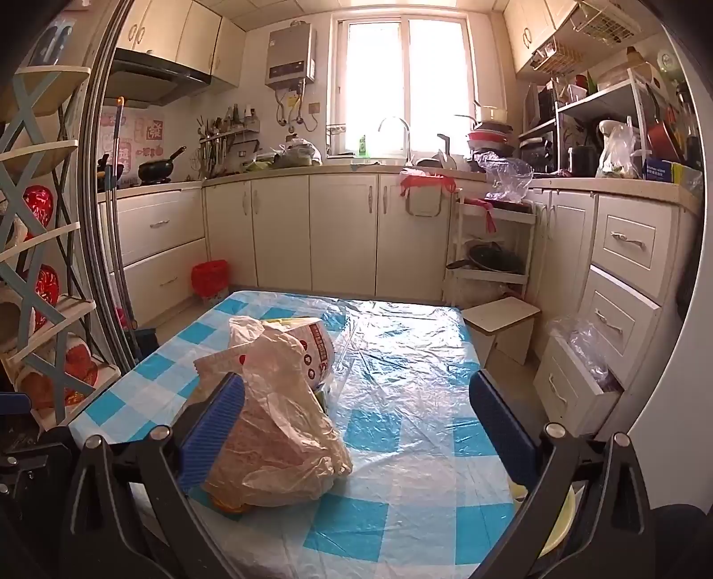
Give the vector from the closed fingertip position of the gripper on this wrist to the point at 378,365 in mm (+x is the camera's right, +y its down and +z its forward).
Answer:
(29, 55, 240)

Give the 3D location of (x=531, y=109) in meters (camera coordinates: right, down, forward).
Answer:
(1.116, -1.211, 1.169)

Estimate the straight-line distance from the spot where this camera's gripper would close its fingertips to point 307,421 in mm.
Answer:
108

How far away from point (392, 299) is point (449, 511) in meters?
1.36

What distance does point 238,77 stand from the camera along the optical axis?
155.2 cm

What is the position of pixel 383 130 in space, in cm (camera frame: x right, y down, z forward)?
(18.4, -118.7, 167.1)

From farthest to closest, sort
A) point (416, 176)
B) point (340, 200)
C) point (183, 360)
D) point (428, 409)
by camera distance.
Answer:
point (340, 200)
point (416, 176)
point (183, 360)
point (428, 409)

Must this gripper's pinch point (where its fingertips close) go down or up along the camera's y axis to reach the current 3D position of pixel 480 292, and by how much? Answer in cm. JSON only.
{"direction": "up", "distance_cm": 6.5}

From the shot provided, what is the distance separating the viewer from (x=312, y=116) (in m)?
1.66

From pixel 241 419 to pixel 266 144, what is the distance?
2.13 m

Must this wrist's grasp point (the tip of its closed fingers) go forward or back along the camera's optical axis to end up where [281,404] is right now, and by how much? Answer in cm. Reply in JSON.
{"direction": "forward", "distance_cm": 7.1}

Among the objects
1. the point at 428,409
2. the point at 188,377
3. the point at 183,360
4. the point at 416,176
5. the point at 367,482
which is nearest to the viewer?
the point at 367,482

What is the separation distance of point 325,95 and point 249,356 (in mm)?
2067

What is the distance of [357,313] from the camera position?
514mm

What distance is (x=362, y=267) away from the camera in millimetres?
1468

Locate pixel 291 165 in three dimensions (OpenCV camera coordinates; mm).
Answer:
(-360, -732, 1351)

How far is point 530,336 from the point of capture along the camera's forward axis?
37.49 inches

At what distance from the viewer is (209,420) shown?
7.6cm

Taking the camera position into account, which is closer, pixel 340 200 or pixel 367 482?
pixel 367 482

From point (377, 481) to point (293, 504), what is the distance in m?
0.07

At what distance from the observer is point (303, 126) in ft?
5.55

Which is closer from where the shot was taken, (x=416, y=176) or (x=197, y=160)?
(x=416, y=176)

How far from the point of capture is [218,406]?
84 millimetres

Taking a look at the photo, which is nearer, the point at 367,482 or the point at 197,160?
the point at 367,482

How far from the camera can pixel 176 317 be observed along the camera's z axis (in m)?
1.36

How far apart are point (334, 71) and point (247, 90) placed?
710 mm

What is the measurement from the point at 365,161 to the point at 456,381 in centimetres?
176.8
